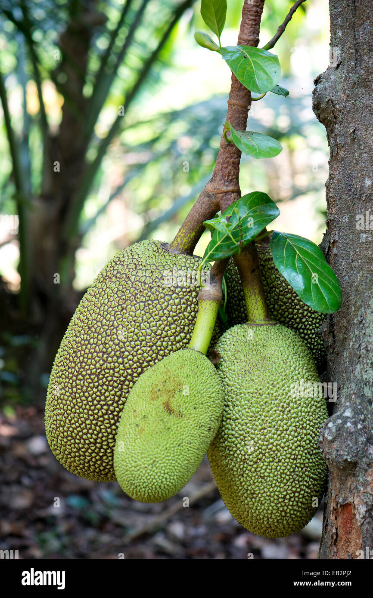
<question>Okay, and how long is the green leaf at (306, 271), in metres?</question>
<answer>0.144 m</answer>
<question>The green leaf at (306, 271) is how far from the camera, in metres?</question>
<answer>1.168 m</answer>
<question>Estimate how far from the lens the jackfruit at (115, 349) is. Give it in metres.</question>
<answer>1.201 m</answer>
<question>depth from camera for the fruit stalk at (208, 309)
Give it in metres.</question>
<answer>1.189 m</answer>
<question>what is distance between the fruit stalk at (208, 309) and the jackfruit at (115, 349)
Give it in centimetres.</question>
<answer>14.9 cm</answer>
